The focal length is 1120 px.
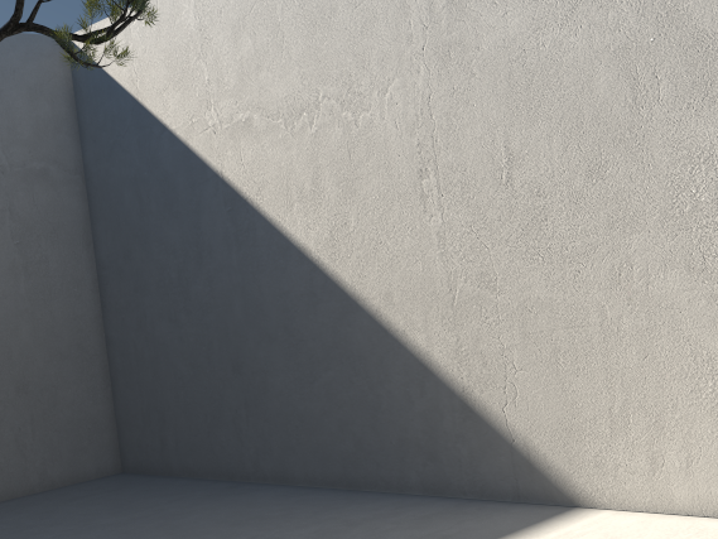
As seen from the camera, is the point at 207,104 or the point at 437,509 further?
the point at 207,104

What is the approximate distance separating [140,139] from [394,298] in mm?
2103

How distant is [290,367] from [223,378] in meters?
0.56

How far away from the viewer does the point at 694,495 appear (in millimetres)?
4304

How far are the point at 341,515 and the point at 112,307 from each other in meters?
2.53

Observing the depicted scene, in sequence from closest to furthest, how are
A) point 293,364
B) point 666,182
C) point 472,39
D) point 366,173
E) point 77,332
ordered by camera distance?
1. point 666,182
2. point 472,39
3. point 366,173
4. point 293,364
5. point 77,332

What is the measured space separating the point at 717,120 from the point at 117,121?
370cm

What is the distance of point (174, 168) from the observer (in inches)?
248

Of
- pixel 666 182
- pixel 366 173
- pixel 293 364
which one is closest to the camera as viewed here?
pixel 666 182

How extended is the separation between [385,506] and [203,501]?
1.09 meters

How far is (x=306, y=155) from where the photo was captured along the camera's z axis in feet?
18.3

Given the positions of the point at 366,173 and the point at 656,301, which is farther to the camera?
the point at 366,173

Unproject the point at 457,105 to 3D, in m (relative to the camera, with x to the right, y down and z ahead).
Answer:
(0.42, -0.71, 4.94)

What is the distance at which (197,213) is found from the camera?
620cm

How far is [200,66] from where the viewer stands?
20.0ft

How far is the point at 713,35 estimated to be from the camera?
13.6 feet

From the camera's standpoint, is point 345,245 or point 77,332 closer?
point 345,245

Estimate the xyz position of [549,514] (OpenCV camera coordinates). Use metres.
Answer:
(0.78, 1.00, 4.58)

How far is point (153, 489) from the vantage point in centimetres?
618

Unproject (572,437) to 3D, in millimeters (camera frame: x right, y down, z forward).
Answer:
(878, 695, 4656)

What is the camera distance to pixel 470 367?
4988mm

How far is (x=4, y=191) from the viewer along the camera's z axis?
6.51 metres

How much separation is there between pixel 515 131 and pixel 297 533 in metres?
1.92
